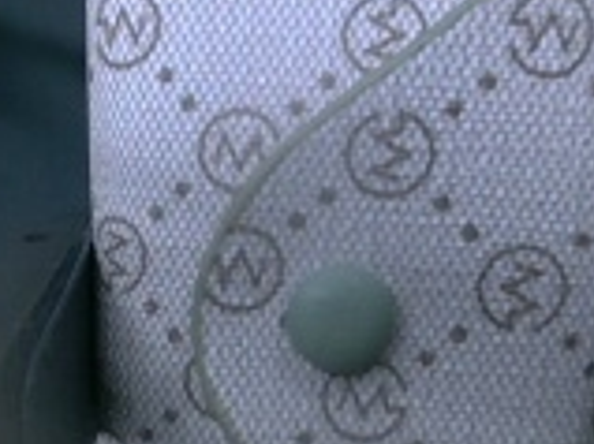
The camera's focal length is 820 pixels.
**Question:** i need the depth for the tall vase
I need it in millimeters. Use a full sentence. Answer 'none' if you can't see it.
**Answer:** none

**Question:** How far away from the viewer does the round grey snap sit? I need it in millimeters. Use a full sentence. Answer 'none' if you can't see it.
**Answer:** From the lens, the round grey snap is about 78 mm away.

